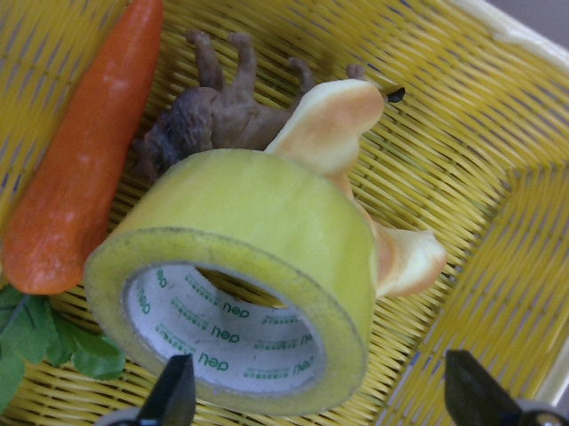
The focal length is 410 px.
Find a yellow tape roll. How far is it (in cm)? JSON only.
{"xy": [240, 266], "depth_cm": 12.9}
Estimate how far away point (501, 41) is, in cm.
17.4
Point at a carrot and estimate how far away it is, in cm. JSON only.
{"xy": [58, 222], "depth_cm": 17.7}
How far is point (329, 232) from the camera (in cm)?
14.1
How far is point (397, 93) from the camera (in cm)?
21.8
